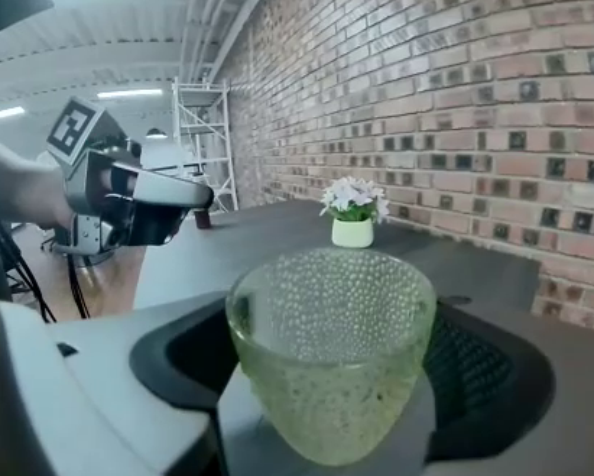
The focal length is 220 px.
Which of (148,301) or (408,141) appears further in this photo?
(408,141)

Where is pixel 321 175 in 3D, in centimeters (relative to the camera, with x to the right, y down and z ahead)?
(12.1, -31.2, 106.4)

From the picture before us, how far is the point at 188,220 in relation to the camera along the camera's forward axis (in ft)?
3.488

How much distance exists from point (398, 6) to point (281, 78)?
0.900 meters

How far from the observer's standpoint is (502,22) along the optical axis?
213mm

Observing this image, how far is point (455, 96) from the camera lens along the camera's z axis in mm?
408

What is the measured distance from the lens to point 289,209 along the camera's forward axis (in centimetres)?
110.5

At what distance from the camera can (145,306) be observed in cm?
45.2

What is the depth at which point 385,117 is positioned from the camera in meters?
0.634

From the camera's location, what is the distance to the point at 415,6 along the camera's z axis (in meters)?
0.366

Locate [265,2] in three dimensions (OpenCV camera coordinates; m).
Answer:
(-0.330, -1.758, 1.081)

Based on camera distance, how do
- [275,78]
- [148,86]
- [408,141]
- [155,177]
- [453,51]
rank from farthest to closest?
[148,86]
[275,78]
[408,141]
[453,51]
[155,177]

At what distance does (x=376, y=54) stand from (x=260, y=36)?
1.278 metres

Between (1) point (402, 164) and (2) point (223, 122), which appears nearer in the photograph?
(1) point (402, 164)

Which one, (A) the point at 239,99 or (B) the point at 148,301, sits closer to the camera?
(B) the point at 148,301

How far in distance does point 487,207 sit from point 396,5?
28.40 inches

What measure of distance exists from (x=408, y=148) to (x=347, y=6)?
0.680 meters

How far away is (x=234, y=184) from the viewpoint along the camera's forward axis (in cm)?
275.0

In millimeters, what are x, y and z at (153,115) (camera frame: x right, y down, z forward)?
(-3245, -2483, 3938)

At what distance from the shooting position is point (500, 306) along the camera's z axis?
0.301m

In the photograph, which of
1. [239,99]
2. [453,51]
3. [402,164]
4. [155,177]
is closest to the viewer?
[155,177]

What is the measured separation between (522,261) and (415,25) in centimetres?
75.4

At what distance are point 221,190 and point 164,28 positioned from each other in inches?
100.37
